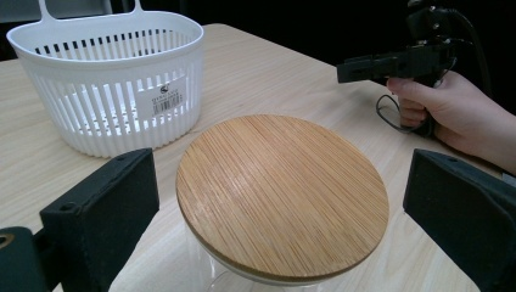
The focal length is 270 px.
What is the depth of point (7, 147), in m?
0.249
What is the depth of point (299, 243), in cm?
6.8
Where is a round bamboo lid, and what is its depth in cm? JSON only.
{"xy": [268, 159], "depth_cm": 9.1}
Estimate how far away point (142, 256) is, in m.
0.185
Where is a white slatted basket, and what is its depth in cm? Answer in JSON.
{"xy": [111, 91], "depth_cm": 20.4}
